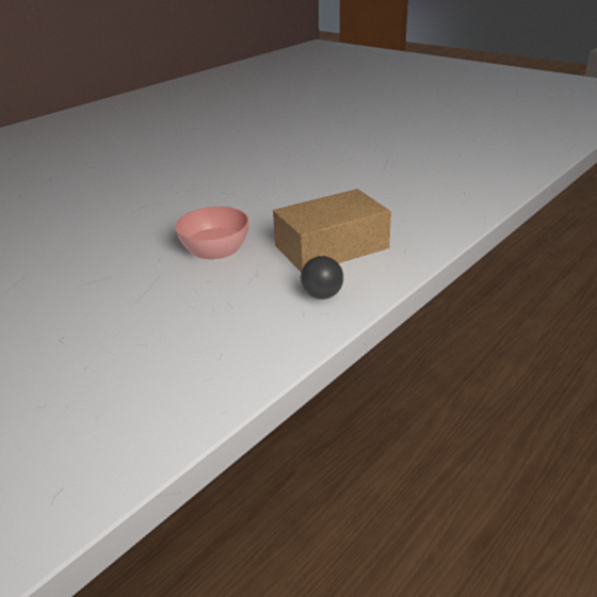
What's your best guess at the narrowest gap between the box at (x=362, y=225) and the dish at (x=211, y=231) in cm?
2.6

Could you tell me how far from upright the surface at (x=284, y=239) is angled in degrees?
0

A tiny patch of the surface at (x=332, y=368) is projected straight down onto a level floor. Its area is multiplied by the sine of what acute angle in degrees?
0

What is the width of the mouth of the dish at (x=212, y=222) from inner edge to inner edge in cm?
7.4

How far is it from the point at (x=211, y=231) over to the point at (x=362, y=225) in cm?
17.1

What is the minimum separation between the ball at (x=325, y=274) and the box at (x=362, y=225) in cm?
2.3

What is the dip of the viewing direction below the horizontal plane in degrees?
34

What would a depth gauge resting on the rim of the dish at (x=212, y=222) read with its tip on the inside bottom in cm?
2.2

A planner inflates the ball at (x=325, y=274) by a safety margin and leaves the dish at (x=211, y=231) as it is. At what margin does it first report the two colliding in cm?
9.2

